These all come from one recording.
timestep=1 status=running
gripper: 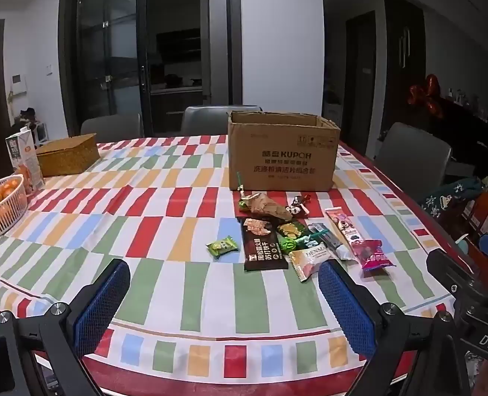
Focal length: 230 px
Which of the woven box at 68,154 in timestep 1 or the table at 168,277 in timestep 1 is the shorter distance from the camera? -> the table
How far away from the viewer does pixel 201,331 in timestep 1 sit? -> 22.3 centimetres
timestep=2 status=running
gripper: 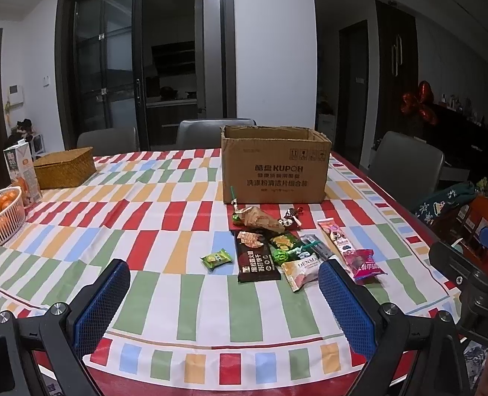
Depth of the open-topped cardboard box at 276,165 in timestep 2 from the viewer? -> 47.2 centimetres
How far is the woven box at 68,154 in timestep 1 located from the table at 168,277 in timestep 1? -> 57.6 centimetres
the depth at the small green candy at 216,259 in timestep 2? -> 34.0 centimetres
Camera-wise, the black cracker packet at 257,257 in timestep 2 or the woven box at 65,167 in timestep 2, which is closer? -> the black cracker packet
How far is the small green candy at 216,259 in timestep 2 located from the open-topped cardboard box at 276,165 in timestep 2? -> 23.6 centimetres
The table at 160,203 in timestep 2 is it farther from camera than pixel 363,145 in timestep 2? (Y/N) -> N
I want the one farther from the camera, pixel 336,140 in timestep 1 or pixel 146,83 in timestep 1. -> pixel 146,83 in timestep 1
